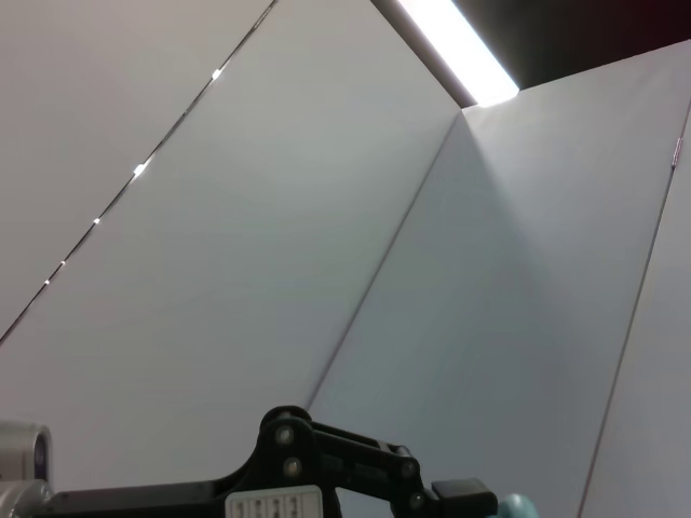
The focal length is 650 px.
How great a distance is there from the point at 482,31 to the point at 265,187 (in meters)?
2.29

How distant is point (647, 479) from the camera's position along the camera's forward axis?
52.9 cm

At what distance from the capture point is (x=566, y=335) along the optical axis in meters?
0.67

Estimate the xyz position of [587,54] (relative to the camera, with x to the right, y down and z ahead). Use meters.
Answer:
(0.977, -0.859, 2.745)

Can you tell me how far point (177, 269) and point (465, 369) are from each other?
0.36 meters

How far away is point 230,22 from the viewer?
87.4 centimetres

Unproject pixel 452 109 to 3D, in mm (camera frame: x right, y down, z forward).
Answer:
(169, -257, 1110)

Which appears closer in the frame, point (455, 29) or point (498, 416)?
point (498, 416)

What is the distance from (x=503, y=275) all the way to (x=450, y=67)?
2388 mm

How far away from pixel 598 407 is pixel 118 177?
56.9 cm

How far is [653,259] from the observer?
655mm

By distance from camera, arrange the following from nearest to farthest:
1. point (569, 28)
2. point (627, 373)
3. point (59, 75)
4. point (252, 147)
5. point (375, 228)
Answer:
1. point (627, 373)
2. point (59, 75)
3. point (252, 147)
4. point (375, 228)
5. point (569, 28)

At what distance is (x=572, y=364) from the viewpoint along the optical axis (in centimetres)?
64.7

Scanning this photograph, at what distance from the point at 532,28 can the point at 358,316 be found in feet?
7.31

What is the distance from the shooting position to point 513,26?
2793mm

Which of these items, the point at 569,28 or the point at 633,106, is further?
the point at 569,28

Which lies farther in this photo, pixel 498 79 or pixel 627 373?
pixel 498 79

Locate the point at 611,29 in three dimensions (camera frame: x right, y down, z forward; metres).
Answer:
(1.033, -0.925, 2.638)

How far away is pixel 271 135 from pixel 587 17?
2.19m

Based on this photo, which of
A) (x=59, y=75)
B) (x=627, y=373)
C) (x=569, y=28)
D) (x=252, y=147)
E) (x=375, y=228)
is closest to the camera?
(x=627, y=373)

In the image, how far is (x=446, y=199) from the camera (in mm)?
979

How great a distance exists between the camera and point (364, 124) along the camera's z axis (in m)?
0.99

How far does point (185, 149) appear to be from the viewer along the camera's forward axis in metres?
0.82
